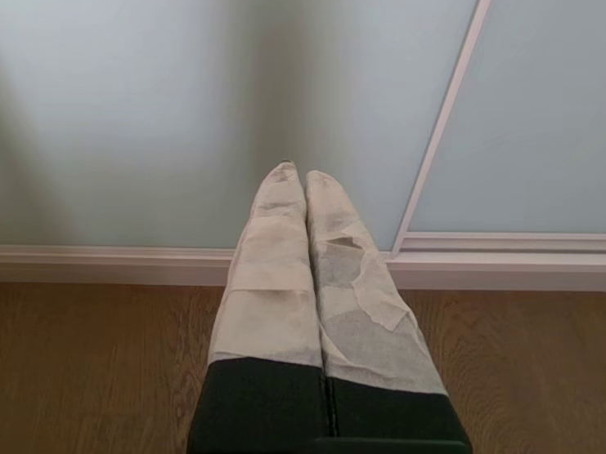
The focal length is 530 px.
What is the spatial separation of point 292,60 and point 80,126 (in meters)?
0.290

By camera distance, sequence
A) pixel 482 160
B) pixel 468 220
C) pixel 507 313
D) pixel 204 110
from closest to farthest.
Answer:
pixel 204 110 < pixel 482 160 < pixel 468 220 < pixel 507 313

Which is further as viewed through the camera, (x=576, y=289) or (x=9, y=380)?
(x=576, y=289)

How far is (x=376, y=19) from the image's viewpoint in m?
0.576

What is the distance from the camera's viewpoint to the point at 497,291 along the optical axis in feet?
3.364

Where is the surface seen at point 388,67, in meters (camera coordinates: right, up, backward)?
(0.099, 0.188, -0.629)

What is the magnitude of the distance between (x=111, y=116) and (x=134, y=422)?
18.28 inches

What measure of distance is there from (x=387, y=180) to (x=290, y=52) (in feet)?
0.869

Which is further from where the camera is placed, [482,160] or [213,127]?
[482,160]

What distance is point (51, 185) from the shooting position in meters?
0.750

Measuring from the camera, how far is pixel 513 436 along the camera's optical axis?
0.880 metres

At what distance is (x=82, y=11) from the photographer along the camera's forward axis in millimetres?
539

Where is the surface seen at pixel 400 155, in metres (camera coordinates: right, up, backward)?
(0.133, 0.099, -0.747)

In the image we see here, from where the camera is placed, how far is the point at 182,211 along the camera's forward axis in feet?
2.668

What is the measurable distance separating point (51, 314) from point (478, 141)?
0.739 m

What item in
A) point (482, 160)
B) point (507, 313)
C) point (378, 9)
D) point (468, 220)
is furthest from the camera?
point (507, 313)

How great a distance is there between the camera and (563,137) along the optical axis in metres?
0.744

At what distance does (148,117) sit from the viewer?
660 mm

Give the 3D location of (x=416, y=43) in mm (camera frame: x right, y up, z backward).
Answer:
(127, 207, -605)

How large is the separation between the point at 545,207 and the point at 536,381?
0.986ft

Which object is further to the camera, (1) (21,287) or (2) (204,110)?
(1) (21,287)

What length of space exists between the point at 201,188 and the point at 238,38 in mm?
258

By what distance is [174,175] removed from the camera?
74.7 cm
